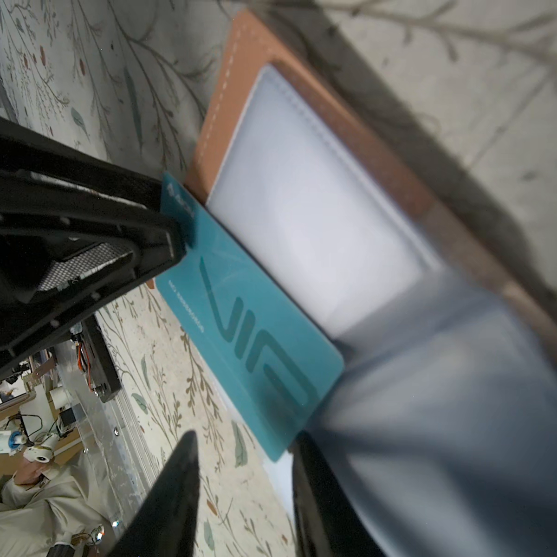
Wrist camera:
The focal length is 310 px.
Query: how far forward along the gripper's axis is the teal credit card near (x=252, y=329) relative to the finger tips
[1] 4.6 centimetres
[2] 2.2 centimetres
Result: [2] 2.2 centimetres
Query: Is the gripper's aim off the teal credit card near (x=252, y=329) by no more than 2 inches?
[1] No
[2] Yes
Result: [2] Yes
